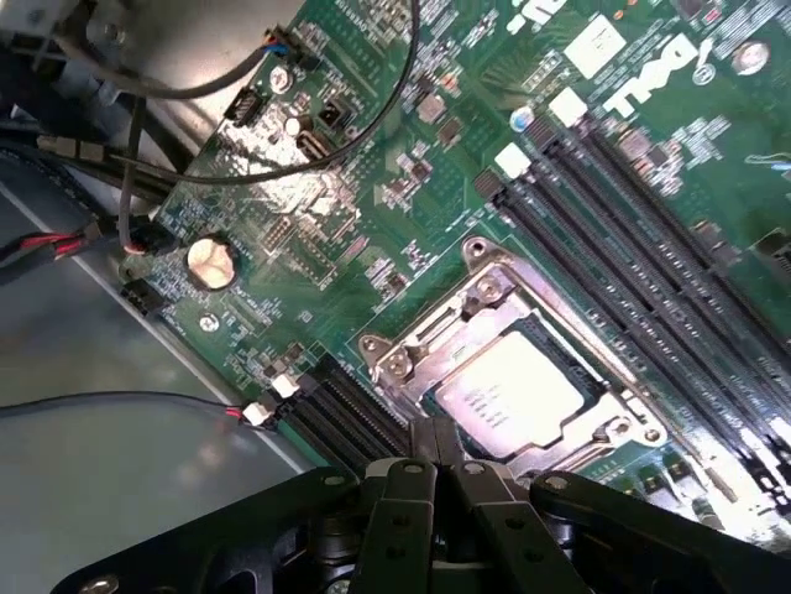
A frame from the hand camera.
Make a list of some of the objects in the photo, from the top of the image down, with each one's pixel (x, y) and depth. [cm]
- black cable: [135, 134], 16.8 cm
- green motherboard: [634, 156], 14.9 cm
- black RAM slot: [604, 156], 14.9 cm
- black RAM slot: [592, 196], 15.5 cm
- black RAM slot: [511, 206], 15.9 cm
- white cable connector: [282, 384], 18.7 cm
- black cable: [22, 408], 14.9 cm
- white cable connector: [256, 413], 19.5 cm

